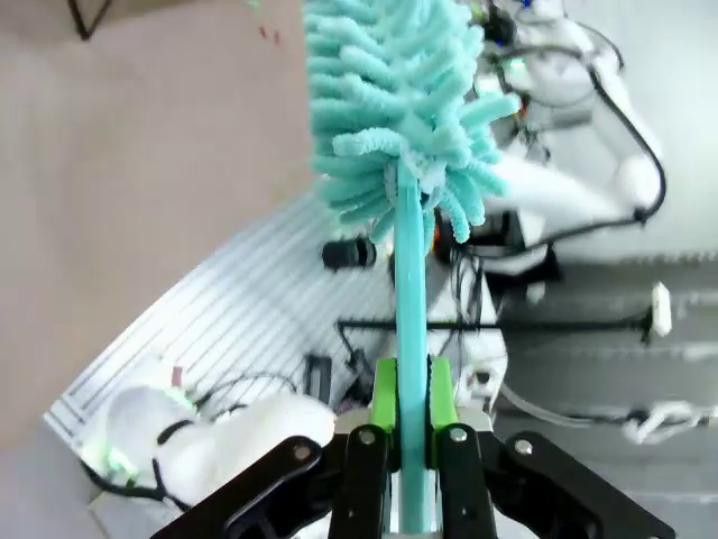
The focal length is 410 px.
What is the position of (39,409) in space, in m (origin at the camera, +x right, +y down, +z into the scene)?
(-0.385, 0.160, 0.360)

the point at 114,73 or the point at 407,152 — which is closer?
the point at 407,152

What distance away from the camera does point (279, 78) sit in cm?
67.4

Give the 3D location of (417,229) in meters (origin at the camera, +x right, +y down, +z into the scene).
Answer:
(0.019, -0.016, 0.136)

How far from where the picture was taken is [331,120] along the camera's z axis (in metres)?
0.139

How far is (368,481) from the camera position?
0.085m

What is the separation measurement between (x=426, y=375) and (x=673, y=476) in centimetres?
271.7

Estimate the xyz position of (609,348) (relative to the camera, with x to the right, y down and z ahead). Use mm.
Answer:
(1966, 572, 2758)

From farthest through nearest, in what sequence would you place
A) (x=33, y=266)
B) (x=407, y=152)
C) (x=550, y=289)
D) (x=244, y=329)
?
1. (x=550, y=289)
2. (x=244, y=329)
3. (x=33, y=266)
4. (x=407, y=152)

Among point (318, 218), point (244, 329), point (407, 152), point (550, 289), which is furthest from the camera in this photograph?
point (550, 289)

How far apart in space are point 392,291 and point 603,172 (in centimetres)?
296.5

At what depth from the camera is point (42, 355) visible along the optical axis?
1.219ft

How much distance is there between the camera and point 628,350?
2.632 metres

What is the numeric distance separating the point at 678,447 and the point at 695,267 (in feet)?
6.122

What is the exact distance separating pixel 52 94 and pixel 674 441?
3103 millimetres

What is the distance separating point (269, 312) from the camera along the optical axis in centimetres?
82.4

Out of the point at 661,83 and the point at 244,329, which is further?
the point at 661,83

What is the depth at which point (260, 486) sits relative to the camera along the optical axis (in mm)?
85

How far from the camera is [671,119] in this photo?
8.194 ft

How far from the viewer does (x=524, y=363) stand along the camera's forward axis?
3121mm

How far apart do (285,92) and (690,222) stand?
3.845m

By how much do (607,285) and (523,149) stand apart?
194.0 cm

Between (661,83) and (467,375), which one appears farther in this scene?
(661,83)
